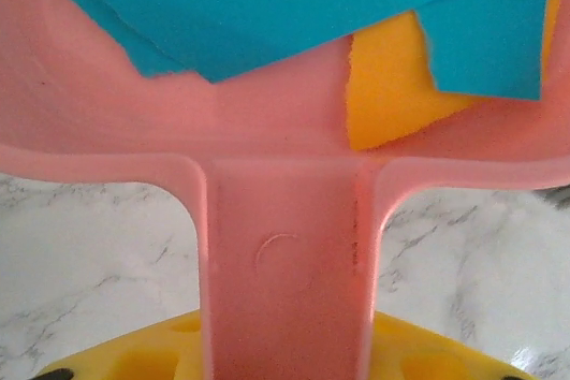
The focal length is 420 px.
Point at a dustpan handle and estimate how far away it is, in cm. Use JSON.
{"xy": [288, 230], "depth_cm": 5.9}
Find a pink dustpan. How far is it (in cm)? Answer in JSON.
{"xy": [44, 99], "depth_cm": 8.6}
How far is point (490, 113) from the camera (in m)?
0.09
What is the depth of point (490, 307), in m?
0.32
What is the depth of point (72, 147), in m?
0.07
